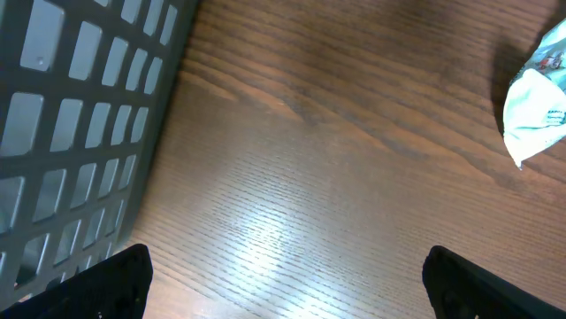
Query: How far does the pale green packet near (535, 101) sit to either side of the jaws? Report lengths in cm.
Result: 17.0cm right
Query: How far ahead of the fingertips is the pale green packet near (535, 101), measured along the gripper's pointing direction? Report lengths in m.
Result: Approx. 0.120m
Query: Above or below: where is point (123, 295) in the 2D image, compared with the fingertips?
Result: Below
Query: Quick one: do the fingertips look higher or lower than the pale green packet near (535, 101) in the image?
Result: Lower
